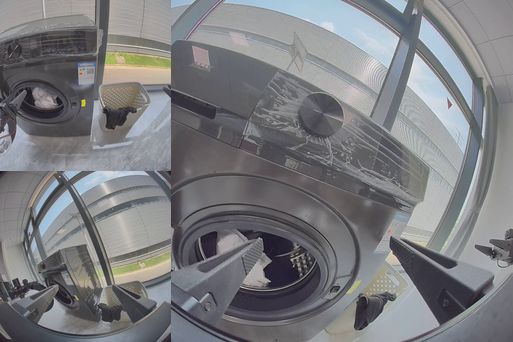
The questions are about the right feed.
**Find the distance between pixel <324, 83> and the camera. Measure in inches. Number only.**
26.9

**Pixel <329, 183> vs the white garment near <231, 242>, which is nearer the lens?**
pixel <329, 183>

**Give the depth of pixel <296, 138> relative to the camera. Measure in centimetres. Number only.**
16.4

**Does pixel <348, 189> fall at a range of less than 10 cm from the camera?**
nope

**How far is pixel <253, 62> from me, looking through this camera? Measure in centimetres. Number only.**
13.0

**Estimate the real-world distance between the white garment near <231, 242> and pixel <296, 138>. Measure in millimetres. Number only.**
465

